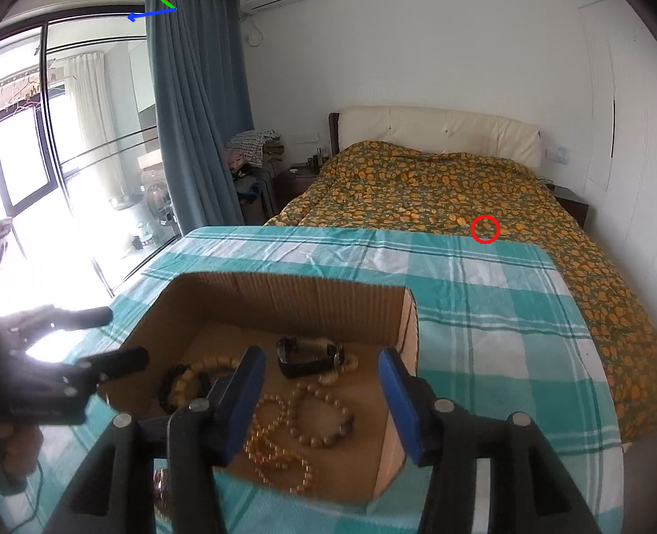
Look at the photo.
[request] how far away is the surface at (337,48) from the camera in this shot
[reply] 1.71 meters
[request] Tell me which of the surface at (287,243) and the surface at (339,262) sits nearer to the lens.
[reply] the surface at (339,262)
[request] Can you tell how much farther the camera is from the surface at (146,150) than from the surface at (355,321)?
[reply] 1.81 meters
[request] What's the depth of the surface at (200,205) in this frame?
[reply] 1.61 meters
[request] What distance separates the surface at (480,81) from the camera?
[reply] 1.52 meters
